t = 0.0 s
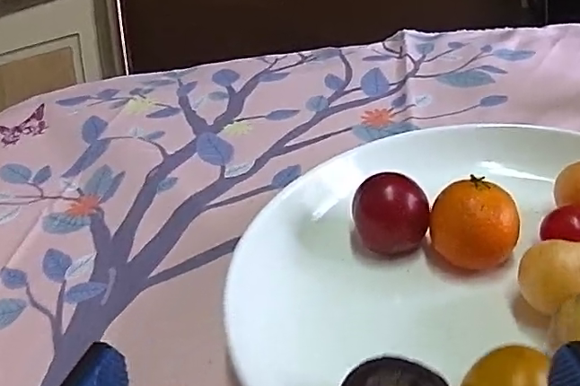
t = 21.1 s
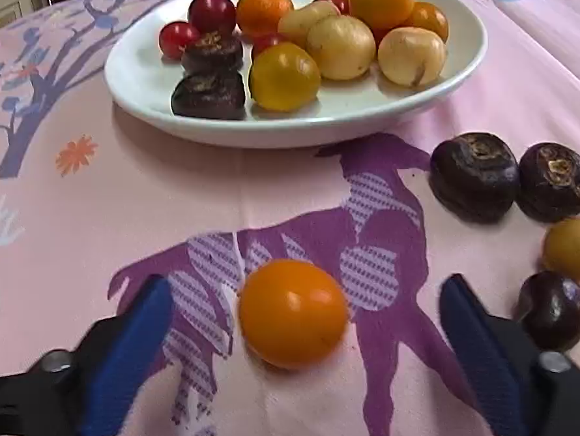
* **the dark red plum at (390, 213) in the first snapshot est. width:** 38 millimetres
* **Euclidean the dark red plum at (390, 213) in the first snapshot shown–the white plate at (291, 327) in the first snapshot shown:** 73 millimetres
